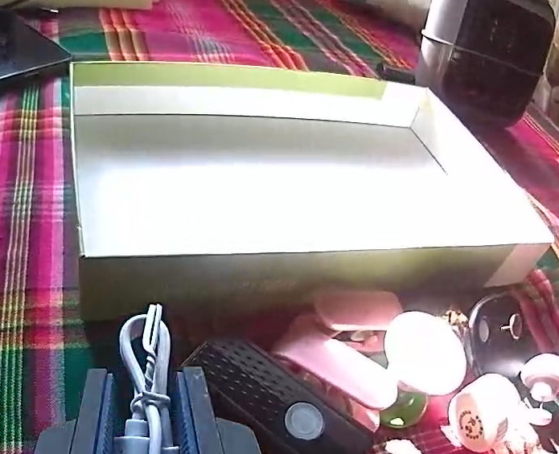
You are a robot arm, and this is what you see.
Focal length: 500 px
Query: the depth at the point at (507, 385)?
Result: 7.0 in
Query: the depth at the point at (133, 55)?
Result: 13.3 in
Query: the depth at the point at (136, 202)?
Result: 8.8 in
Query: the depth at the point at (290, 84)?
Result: 11.8 in
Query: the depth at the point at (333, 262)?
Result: 7.4 in
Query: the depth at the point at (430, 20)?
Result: 14.7 in
